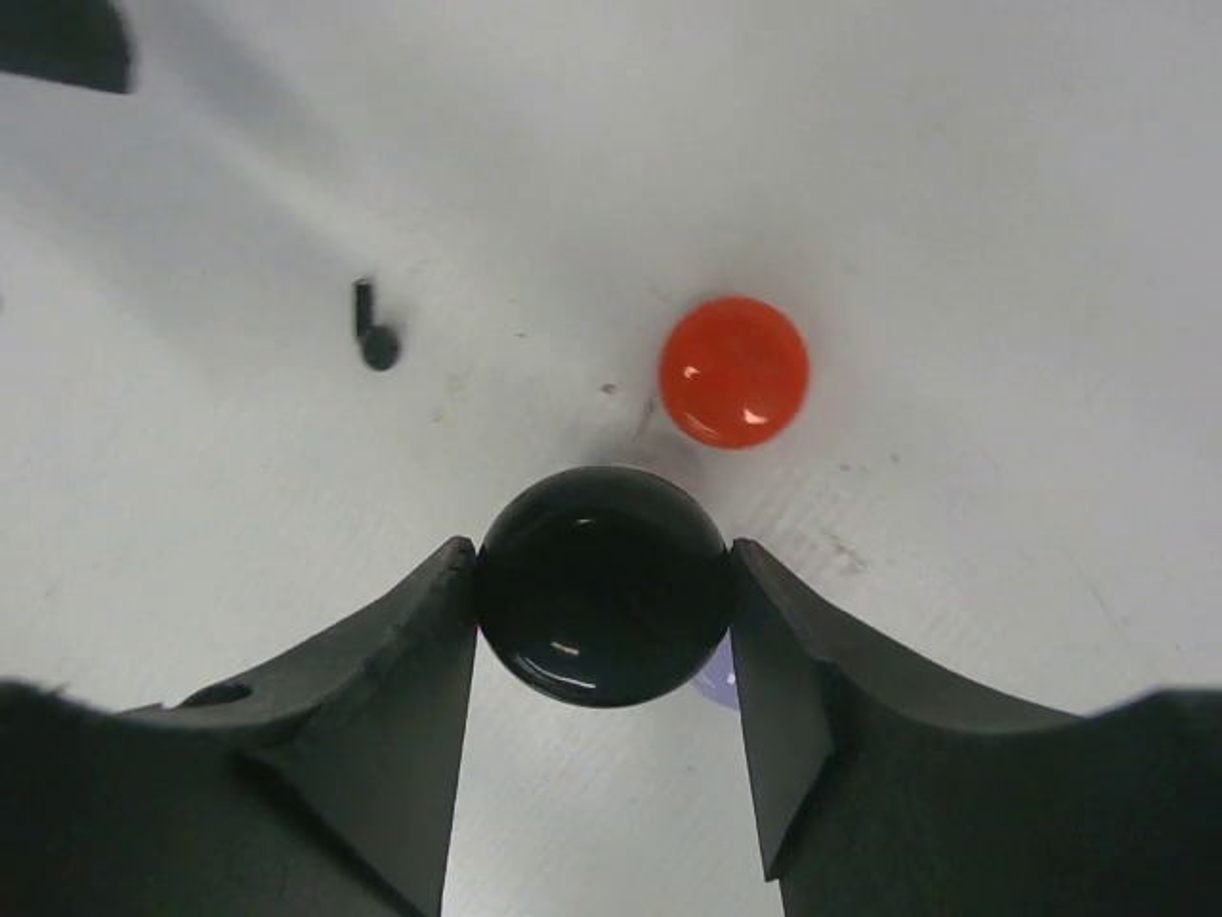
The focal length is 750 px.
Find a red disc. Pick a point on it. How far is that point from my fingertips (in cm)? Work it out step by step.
Where the fingertips would meet: at (606, 552), depth ≈ 14.9 cm
Red disc: at (736, 363), depth ≈ 23.6 cm
Forward = object depth - fingertip depth = 23.6 - 14.9 = 8.7 cm
Right of the fingertips ≈ 4.0 cm
Down from the fingertips ≈ -4.9 cm
Straight-line distance = √(forward² + right² + down²) = √(8.7² + 4.0² + (-4.9)²) = 10.8 cm
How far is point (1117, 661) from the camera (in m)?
0.254
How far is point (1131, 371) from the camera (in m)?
0.246
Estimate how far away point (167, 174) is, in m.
0.263
